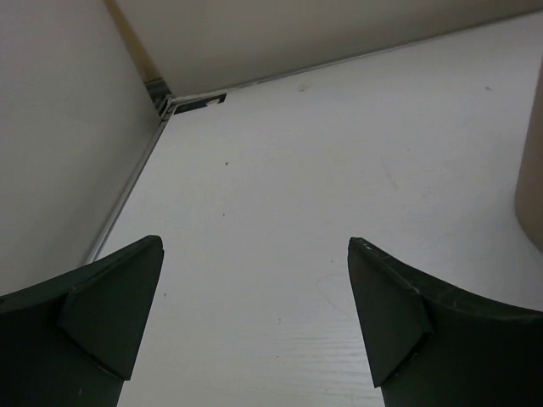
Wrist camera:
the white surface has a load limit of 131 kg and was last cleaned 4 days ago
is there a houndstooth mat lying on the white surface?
no, there isn't

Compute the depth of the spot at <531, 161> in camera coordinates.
9.2 in

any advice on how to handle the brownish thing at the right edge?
get it fully in view first, then grip it gently since you can't tell what it's made of.

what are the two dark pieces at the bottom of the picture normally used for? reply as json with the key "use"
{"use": "gripping and holding objects"}

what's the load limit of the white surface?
the white surface has a load limit of 131 kg.

